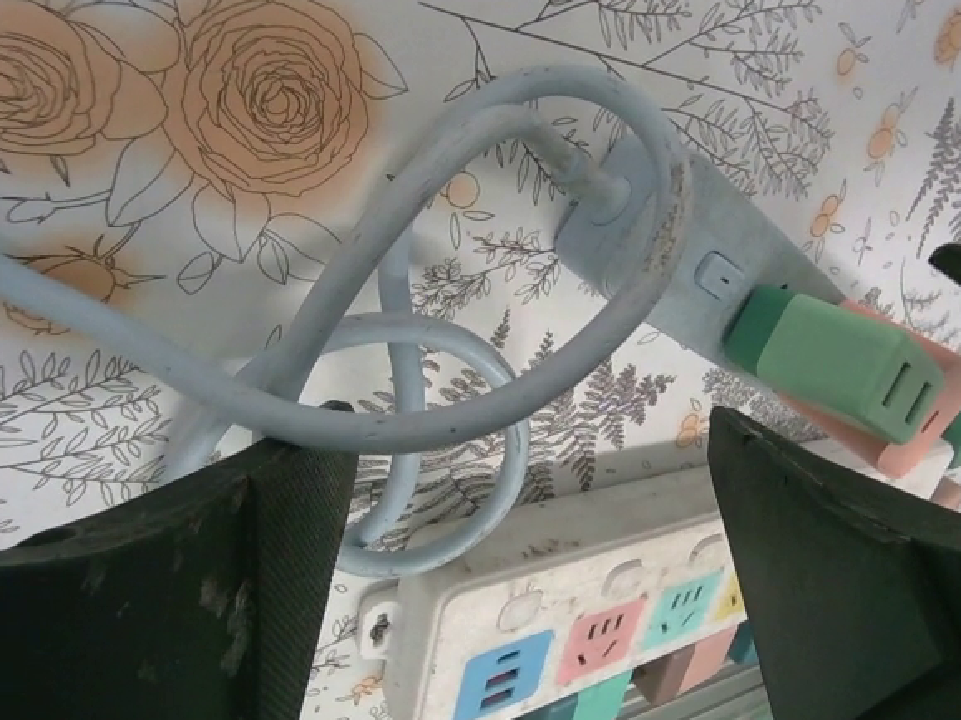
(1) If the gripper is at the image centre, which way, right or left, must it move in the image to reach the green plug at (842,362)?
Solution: Right
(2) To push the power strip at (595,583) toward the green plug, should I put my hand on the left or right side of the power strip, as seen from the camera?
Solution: Left
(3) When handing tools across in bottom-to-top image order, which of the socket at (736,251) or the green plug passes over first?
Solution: The green plug
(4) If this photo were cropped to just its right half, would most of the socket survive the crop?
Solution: Yes
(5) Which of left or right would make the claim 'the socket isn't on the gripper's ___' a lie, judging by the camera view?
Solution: Right
